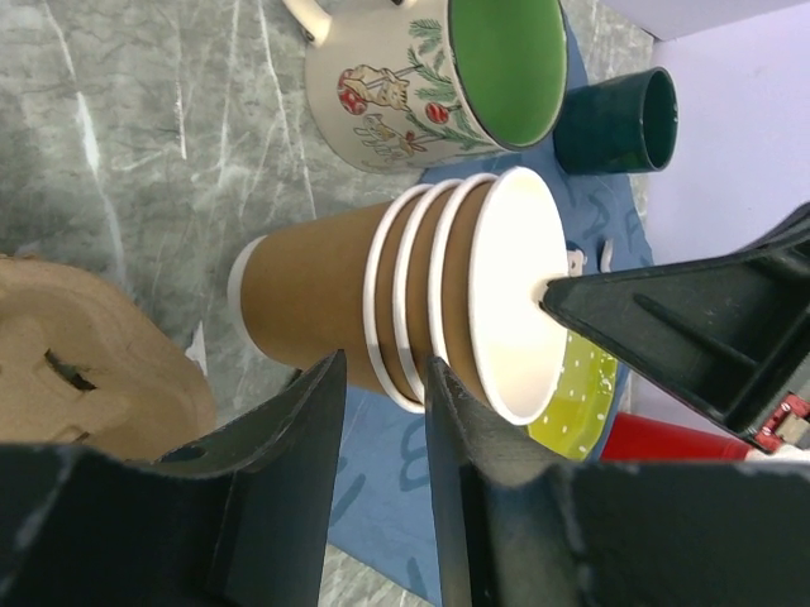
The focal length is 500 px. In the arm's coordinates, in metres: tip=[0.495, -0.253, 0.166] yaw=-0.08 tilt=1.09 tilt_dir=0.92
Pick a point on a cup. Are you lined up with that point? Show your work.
Cup: at (616, 125)
Where the gripper would land, going straight down: (188, 331)
Offset right in the picture ~ 0.333 m
Offset up in the picture ~ 0.163 m
Picture right, in the arm's axes = (cos(yaw), sin(yaw)) = (cos(-0.08), sin(-0.08)) = (0.997, -0.080)
Picture up, in the arm's axes = (-sin(yaw), cos(yaw)) = (0.080, 0.997)
Move = offset right * picture right + offset up * picture up = 0.333 * (0.997, -0.080) + 0.163 * (0.080, 0.997) = (0.345, 0.136) m
Target = tip + move = (0.495, -0.253) + (0.345, 0.136) = (0.840, -0.117) m
Distance to move = sqrt(0.345**2 + 0.136**2) = 0.371 m
Lined up (within 0.02 m)? 0.371 >= 0.02, so no
